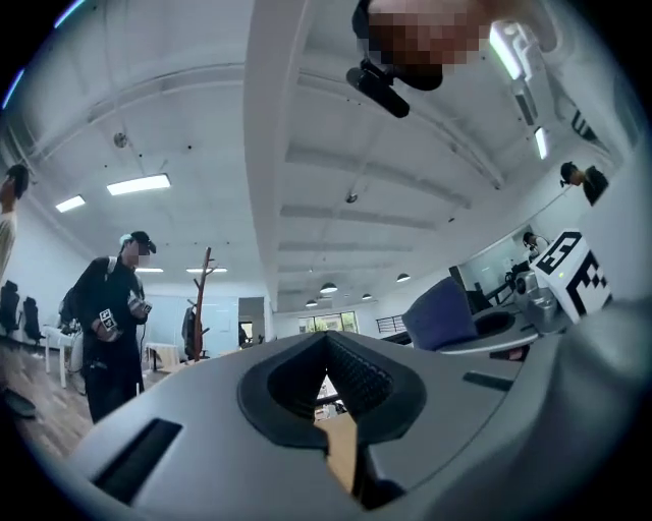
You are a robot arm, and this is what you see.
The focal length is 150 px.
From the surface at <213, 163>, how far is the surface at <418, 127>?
3.4 metres.
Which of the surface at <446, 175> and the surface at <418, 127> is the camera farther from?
The surface at <446, 175>.
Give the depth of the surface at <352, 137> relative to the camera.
2.1 metres.
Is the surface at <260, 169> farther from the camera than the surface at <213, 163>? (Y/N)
N.
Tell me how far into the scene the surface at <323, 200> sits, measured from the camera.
3.3 metres.
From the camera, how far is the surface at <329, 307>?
7.1 metres.
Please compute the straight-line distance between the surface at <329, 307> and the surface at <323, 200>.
5.3 metres.
